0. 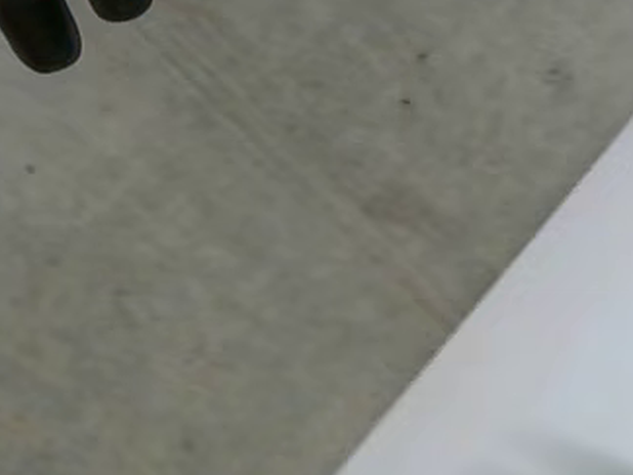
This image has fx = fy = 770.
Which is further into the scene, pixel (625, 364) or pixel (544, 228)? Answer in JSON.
{"result": "pixel (544, 228)"}
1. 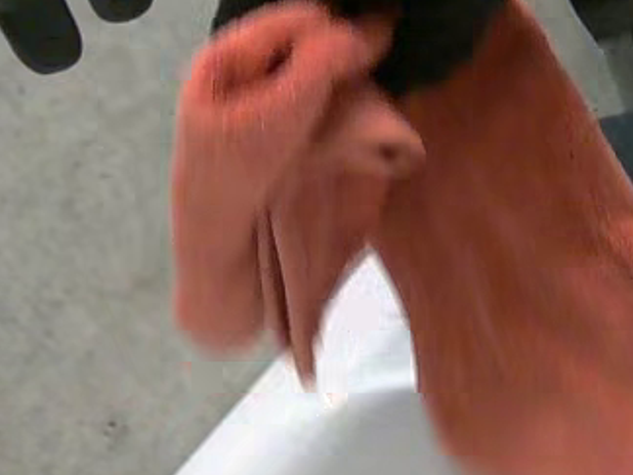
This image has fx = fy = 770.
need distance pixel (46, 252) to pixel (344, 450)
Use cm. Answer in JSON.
{"result_cm": 32.5}
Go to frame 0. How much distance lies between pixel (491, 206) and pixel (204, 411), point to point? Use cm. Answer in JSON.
{"result_cm": 27.8}
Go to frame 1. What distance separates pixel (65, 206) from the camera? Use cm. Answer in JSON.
{"result_cm": 71.8}
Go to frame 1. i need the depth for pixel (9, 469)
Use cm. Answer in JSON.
{"result_cm": 63.4}
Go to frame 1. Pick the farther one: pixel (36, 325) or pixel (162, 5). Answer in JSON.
{"result": "pixel (162, 5)"}
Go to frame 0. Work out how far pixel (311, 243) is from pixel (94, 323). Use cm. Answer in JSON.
{"result_cm": 16.9}
